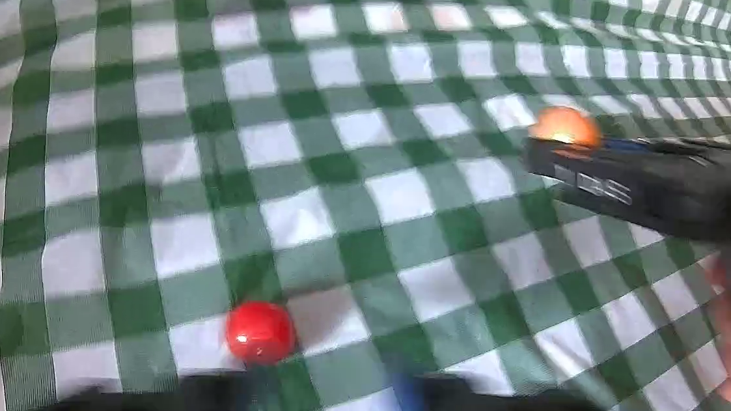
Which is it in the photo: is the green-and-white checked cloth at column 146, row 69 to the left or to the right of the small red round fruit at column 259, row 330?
left

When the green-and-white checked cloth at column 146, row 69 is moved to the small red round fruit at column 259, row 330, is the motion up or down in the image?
down

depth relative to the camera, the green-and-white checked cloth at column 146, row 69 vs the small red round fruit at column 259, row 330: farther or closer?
farther

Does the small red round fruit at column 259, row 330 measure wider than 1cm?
yes

